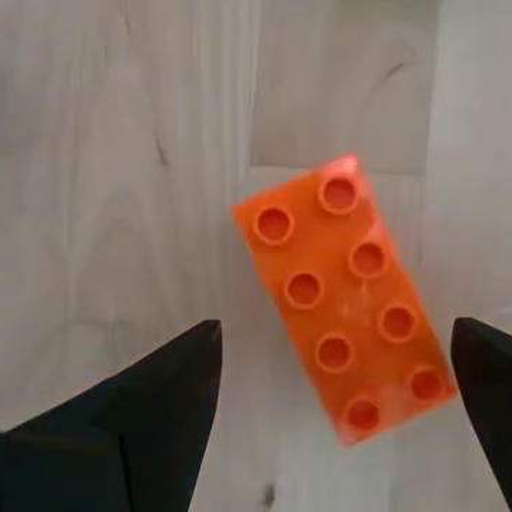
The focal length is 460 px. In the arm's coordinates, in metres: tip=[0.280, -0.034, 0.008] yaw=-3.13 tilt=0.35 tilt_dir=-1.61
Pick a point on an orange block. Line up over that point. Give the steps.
Orange block: at (344, 299)
Spot straight below the gripper: (335, 337)
Error right in the picture ≈ 0.002 m
Error up in the picture ≈ 0.010 m
Picture right, in the arm's axes = (cos(yaw), sin(yaw)) = (cos(-3.13), sin(-3.13)) = (-1.000, -0.012)
Picture up, in the arm's axes = (-sin(yaw), cos(yaw)) = (0.012, -1.000)
Move = error right × picture right + error up × picture up = 0.002 × (-1.000, -0.012) + 0.010 × (0.012, -1.000) = (-0.002, -0.010) m
New position = tip + move = (0.280, -0.034) + (-0.002, -0.010) = (0.278, -0.044) m
Length of the move = √((-0.002)² + (-0.010)²) = 0.010 m
Lined up before the move (within 0.02 m)? 0.010 < 0.02, so yes
